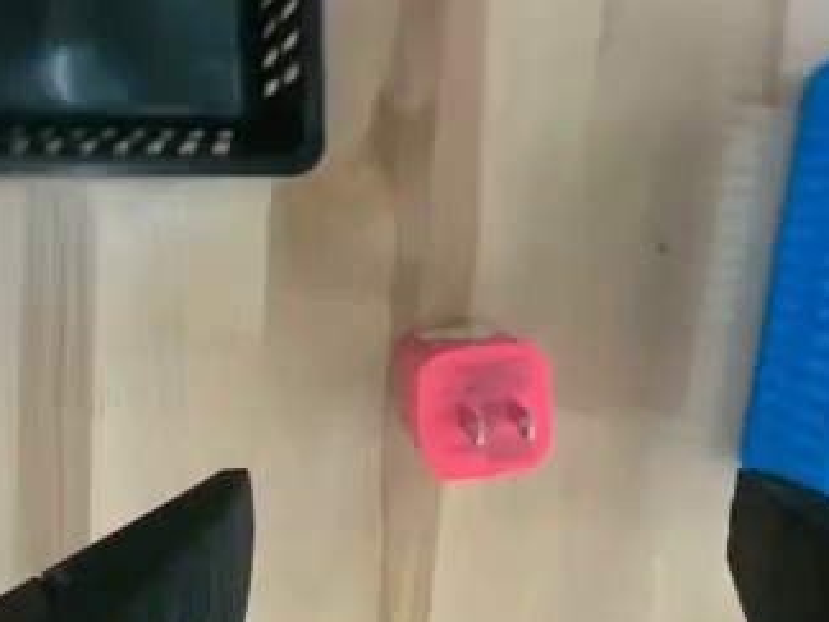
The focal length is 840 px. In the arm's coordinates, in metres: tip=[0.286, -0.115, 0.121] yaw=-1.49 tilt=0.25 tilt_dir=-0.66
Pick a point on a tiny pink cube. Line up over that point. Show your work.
Tiny pink cube: at (474, 403)
Going straight down, the gripper lands at: (395, 367)
Error right in the image ≈ 0.018 m
Error up in the image ≈ -0.006 m
Image right, in the arm's axes = (cos(yaw), sin(yaw)) = (cos(-1.49), sin(-1.49)) = (0.081, -0.997)
Image up, in the arm's axes = (-sin(yaw), cos(yaw)) = (0.997, 0.081)
Move = error right · image right + error up · image up = 0.018 · (0.081, -0.997) + (-0.006) · (0.997, 0.081) = (-0.005, -0.018) m
Goal = tip + move = (0.286, -0.115) + (-0.005, -0.018) = (0.281, -0.133) m
Length of the move = √((-0.005)² + (-0.018)²) = 0.019 m
Lined up already (within 0.02 m)? 0.019 < 0.02, so yes
